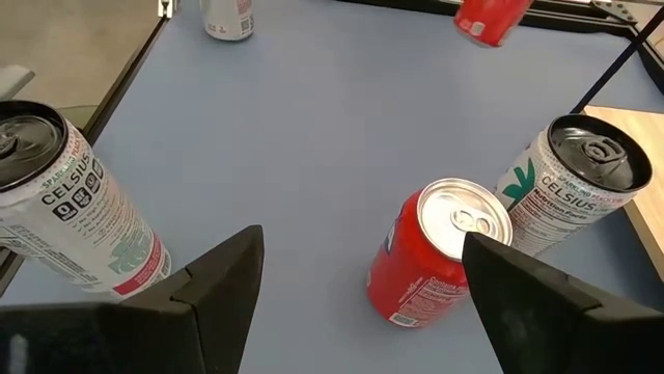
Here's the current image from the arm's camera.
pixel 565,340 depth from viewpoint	7 cm.
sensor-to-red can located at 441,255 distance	18 cm.
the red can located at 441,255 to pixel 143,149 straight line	31 cm.
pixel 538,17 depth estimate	55 cm.
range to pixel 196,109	38 cm.
